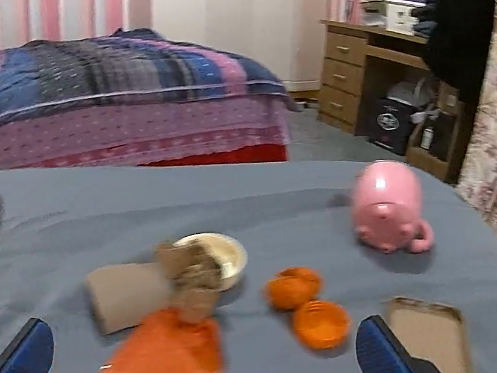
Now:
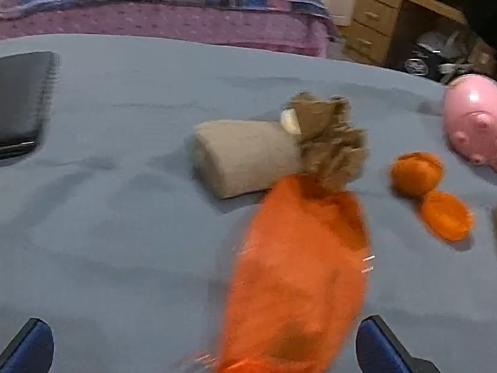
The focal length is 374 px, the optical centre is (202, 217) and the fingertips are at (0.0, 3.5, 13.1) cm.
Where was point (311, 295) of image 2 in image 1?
out of view
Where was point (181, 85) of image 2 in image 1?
[96, 224]
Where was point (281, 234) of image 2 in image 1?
[133, 366]
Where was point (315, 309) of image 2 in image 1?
out of view
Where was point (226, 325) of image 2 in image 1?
out of view
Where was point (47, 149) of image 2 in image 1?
out of view
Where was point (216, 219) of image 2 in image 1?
[100, 351]
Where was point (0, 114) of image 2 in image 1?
out of view
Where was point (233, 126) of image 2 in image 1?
[114, 272]
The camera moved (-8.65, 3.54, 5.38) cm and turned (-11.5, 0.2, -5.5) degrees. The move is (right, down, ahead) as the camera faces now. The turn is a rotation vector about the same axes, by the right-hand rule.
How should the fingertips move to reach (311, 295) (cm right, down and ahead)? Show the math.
In image 1: out of view, so can't triangulate
Depth by eye ≈ 14.4 cm
Right of the camera ≈ 4.4 cm
Down from the camera ≈ 3.1 cm
Offset = (right, down, depth) − fingertips = (4.4, 3.1, 14.4) − (0.0, 3.5, 13.1) = (4.4, -0.4, 1.3) cm
Between the fingers? maybe
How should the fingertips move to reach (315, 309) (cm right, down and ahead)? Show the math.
In image 1: out of view, so can't triangulate
Depth by eye ≈ 14.0 cm
Right of the camera ≈ 4.5 cm
Down from the camera ≈ 3.6 cm
Offset = (right, down, depth) − fingertips = (4.5, 3.6, 14.0) − (0.0, 3.5, 13.1) = (4.5, 0.1, 0.9) cm
Between the fingers? maybe
